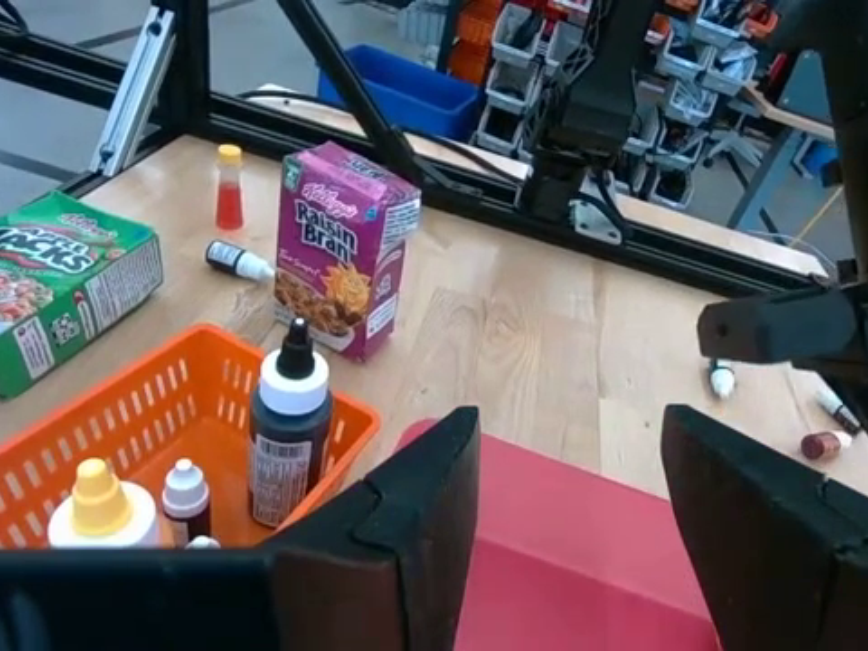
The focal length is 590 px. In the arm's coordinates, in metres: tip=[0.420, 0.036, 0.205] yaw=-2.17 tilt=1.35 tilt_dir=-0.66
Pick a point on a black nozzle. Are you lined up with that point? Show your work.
Black nozzle: at (295, 360)
Going straight down, the gripper lands: below the picture
Error right in the picture: about -0.078 m
Error up in the picture: about 0.108 m
Picture right, in the arm's axes = (cos(yaw), sin(yaw)) = (cos(-2.17), sin(-2.17)) = (-0.564, -0.826)
Picture up, in the arm's axes = (-sin(yaw), cos(yaw)) = (0.826, -0.564)
Move = error right * picture right + error up * picture up = -0.078 * (-0.564, -0.826) + 0.108 * (0.826, -0.564) = (0.133, 0.004) m
Target = tip + move = (0.420, 0.036) + (0.133, 0.004) = (0.553, 0.040) m
Length of the move = sqrt(0.133^2 + 0.004^2) = 0.133 m
Lined up (within 0.02 m)? 0.133 >= 0.02, so no
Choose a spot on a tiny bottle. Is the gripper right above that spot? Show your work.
Tiny bottle: at (290, 400)
Going straight down, the gripper lands: below the picture
Error right in the picture: about -0.077 m
Error up in the picture: about 0.101 m
Picture right, in the arm's axes = (cos(yaw), sin(yaw)) = (cos(-2.17), sin(-2.17)) = (-0.564, -0.826)
Picture up, in the arm's axes = (-sin(yaw), cos(yaw)) = (0.826, -0.564)
Move = error right * picture right + error up * picture up = -0.077 * (-0.564, -0.826) + 0.101 * (0.826, -0.564) = (0.127, 0.007) m
Target = tip + move = (0.420, 0.036) + (0.127, 0.007) = (0.547, 0.043) m
Length of the move = sqrt(0.127^2 + 0.007^2) = 0.127 m
Lined up (within 0.02 m)? 0.127 >= 0.02, so no
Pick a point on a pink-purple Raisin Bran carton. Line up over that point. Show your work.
Pink-purple Raisin Bran carton: at (351, 207)
Going straight down, the gripper lands: below the picture
Error right in the picture: about -0.086 m
Error up in the picture: about 0.230 m
Picture right, in the arm's axes = (cos(yaw), sin(yaw)) = (cos(-2.17), sin(-2.17)) = (-0.564, -0.826)
Picture up, in the arm's axes = (-sin(yaw), cos(yaw)) = (0.826, -0.564)
Move = error right * picture right + error up * picture up = -0.086 * (-0.564, -0.826) + 0.230 * (0.826, -0.564) = (0.238, -0.059) m
Target = tip + move = (0.420, 0.036) + (0.238, -0.059) = (0.658, -0.023) m
Length of the move = sqrt(0.238^2 + (-0.059)^2) = 0.245 m
Lined up already (within 0.02 m)? 0.245 >= 0.02, so no
